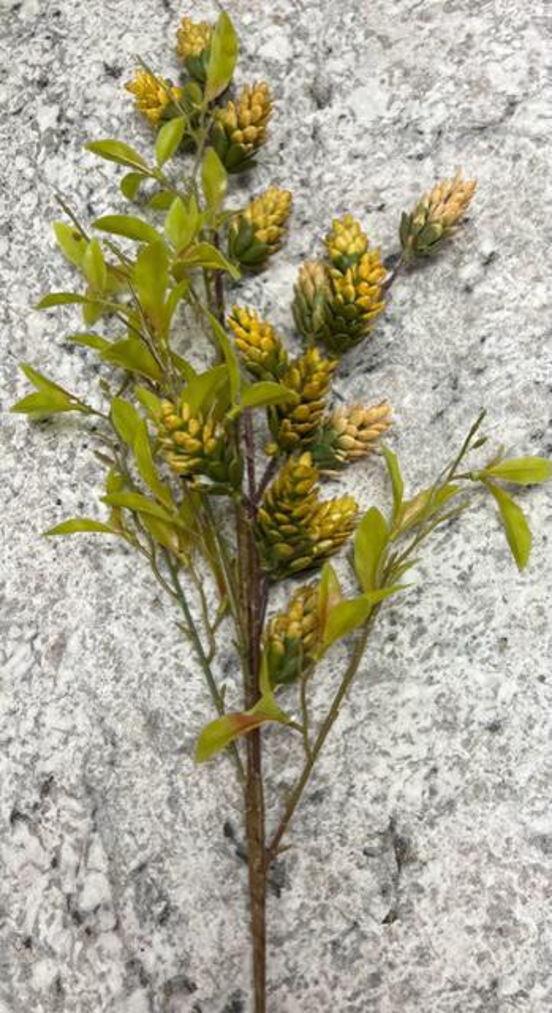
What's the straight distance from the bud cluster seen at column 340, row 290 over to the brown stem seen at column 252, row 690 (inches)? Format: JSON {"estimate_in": 7.1}
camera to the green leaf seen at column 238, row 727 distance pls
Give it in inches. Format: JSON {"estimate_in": 29.4}
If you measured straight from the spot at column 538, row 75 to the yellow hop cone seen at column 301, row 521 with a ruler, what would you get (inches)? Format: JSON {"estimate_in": 9.7}
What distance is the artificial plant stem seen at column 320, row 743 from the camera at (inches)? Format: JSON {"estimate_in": 30.2}
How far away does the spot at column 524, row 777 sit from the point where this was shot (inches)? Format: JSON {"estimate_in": 30.4}
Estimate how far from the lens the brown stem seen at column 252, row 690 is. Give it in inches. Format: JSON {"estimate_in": 31.2}
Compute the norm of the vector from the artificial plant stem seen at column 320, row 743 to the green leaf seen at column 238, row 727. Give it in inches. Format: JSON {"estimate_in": 1.7}
